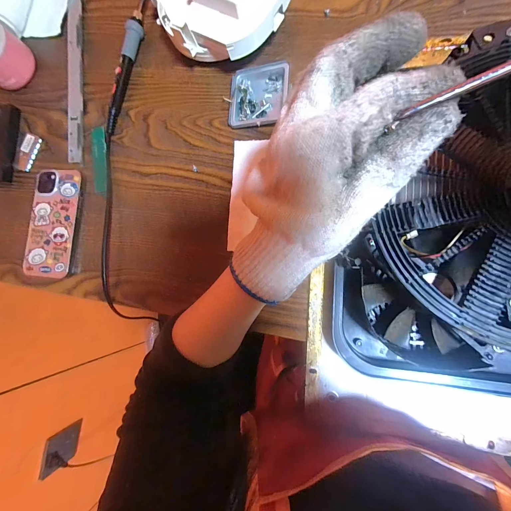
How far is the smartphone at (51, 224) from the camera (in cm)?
34.6
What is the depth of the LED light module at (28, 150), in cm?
36.6
